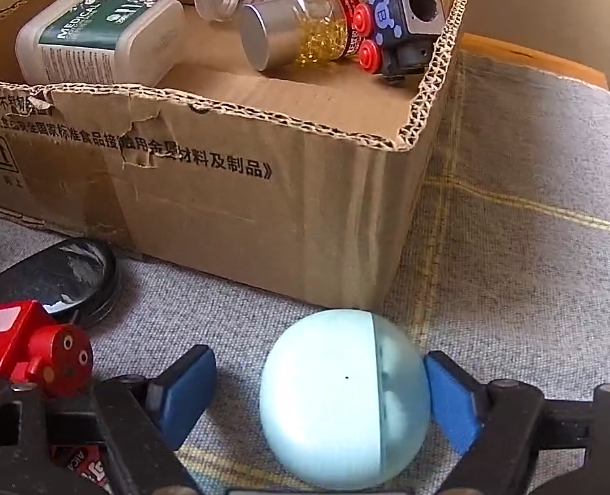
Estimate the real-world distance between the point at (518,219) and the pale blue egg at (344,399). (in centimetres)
14.0 cm.
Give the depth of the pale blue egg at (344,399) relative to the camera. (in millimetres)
117 mm.
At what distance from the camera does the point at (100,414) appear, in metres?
0.078 m.
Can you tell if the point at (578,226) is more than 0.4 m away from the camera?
No.
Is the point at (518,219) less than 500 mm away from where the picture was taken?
Yes.
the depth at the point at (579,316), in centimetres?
17.4 cm.
